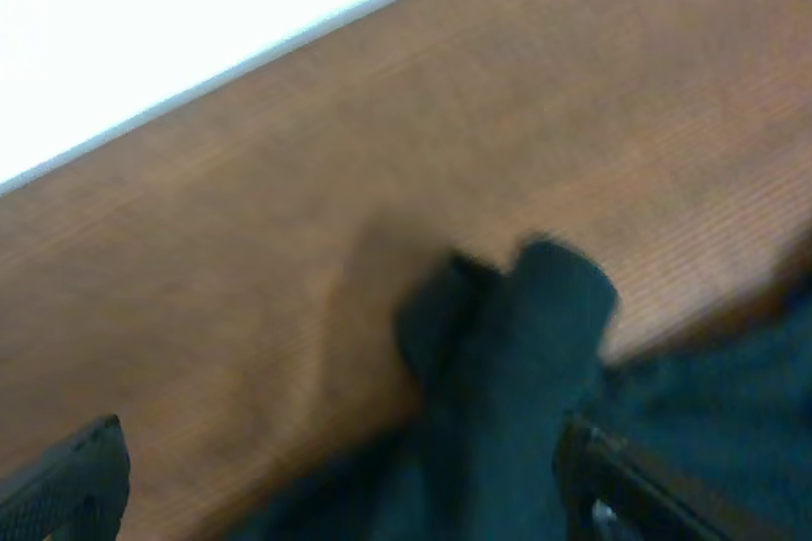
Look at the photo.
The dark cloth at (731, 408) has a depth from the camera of 0.15 meters.
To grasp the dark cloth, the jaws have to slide right.
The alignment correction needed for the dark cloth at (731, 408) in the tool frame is 0.11 meters to the right and 0.03 meters down.
